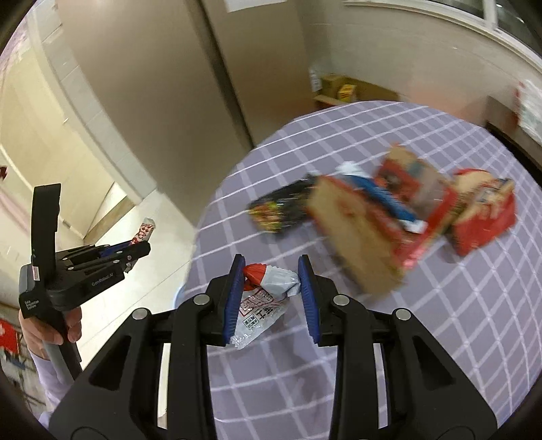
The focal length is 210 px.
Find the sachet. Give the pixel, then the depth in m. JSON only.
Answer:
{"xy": [146, 229], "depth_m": 0.229}

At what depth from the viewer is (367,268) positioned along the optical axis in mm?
129

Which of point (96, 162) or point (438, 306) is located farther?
point (96, 162)

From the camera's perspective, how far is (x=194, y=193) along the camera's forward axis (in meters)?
0.90

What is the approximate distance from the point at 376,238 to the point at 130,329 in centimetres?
14.1

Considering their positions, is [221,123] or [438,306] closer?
[438,306]

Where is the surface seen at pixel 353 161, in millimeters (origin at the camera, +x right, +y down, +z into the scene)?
(98, -57, 235)

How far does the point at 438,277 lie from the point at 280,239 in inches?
6.12

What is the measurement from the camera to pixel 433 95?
2.329 feet

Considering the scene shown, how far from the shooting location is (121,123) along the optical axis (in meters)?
0.53

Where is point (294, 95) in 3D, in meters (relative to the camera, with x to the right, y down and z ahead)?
(0.110, -0.561, 0.923)

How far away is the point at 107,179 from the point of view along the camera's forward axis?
1706 mm

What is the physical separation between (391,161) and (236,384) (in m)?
0.25

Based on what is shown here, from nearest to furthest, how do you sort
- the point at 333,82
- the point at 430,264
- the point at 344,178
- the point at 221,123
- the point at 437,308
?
the point at 437,308 < the point at 430,264 < the point at 344,178 < the point at 221,123 < the point at 333,82

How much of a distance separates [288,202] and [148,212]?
146.7 cm

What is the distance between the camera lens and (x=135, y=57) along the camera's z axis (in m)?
0.42

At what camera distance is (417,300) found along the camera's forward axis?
0.13 m

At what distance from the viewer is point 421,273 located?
0.460ft
